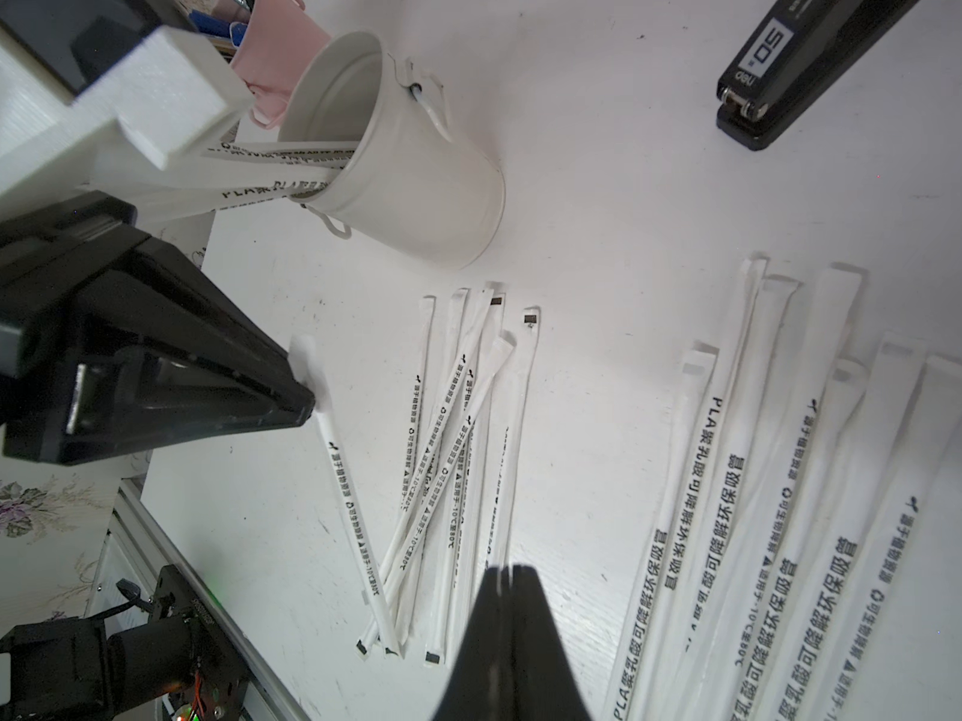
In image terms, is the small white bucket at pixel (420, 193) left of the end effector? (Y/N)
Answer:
Y.
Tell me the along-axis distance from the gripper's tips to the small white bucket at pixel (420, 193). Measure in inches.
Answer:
That'd be 7.4 inches.
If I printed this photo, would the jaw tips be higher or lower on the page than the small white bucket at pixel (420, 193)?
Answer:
In the photo, the jaw tips appear lower than the small white bucket at pixel (420, 193).
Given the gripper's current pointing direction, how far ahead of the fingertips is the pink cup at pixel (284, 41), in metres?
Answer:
Approximately 0.324 metres.
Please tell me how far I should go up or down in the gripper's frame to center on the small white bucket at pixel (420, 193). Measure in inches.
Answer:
It's 2.5 inches up in the gripper's frame.
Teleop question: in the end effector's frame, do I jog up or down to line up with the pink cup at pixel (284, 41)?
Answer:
It's up.
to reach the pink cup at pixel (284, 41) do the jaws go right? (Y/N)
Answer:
N.
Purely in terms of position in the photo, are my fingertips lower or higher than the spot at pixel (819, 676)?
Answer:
The fingertips are higher in the photo.
